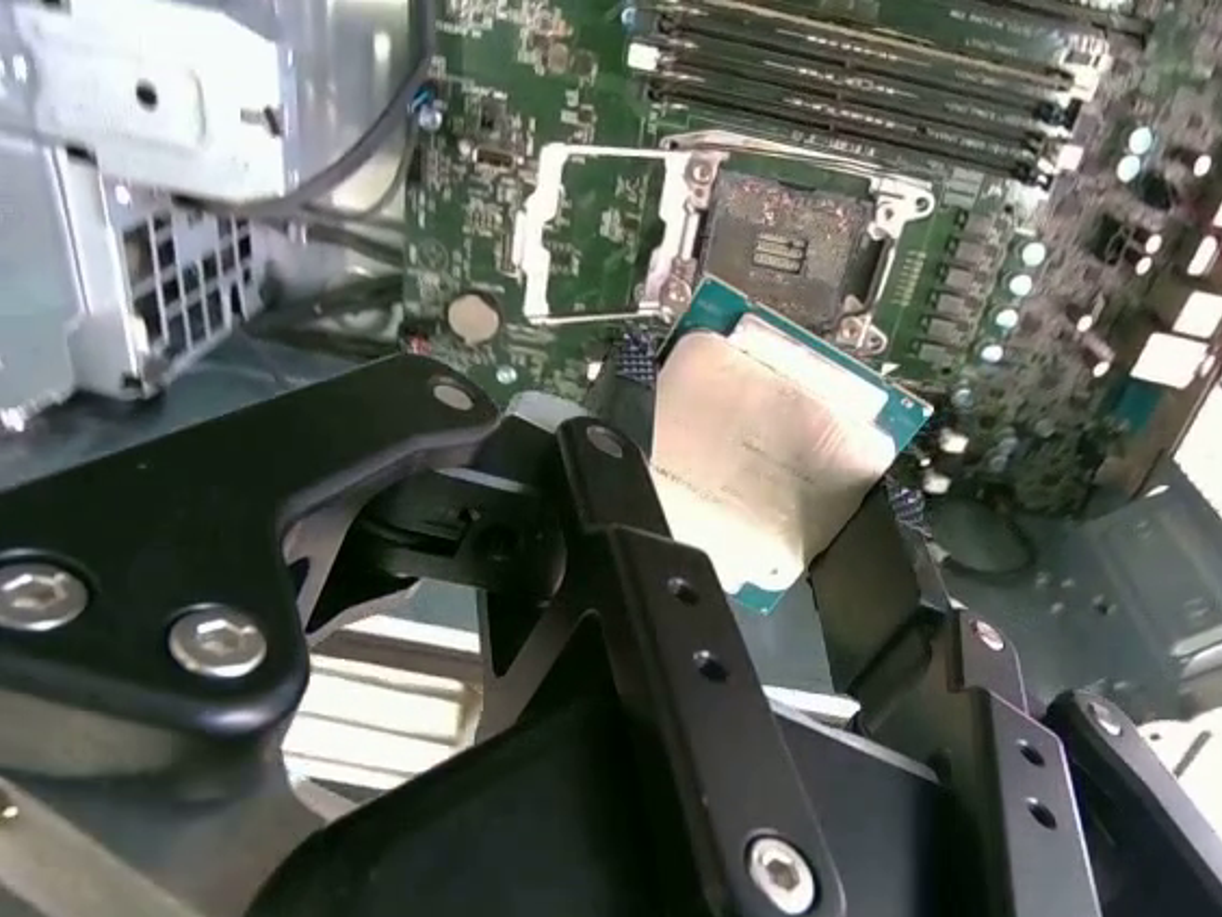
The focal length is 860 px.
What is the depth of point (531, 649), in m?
0.10
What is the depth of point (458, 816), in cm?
6.2
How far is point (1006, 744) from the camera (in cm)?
9.2
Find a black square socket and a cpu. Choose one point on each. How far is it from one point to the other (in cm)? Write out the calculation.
Black square socket: pixel (785, 235), depth ≈ 32.4 cm
Cpu: pixel (763, 449), depth ≈ 14.6 cm
Offset in the image plane ≈ 9.8 cm
Depth offset = 32.4 - 14.6 = 17.8 cm
Straight-line distance = √(offset in the image plane² + depth offset²) = √(9.8² + 17.8²) = 20.3 cm
